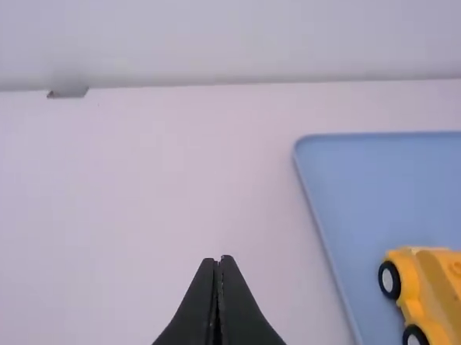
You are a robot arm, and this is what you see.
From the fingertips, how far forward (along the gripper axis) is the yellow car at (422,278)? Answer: around 9 cm
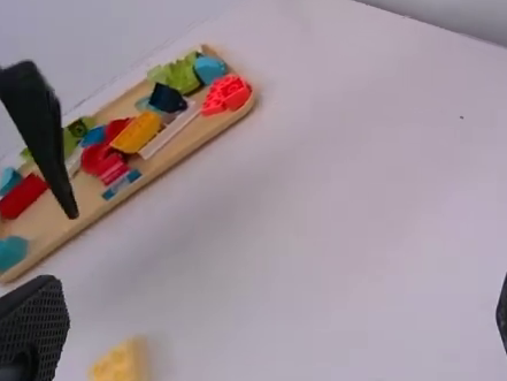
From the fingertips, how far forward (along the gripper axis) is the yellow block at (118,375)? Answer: around 14 cm
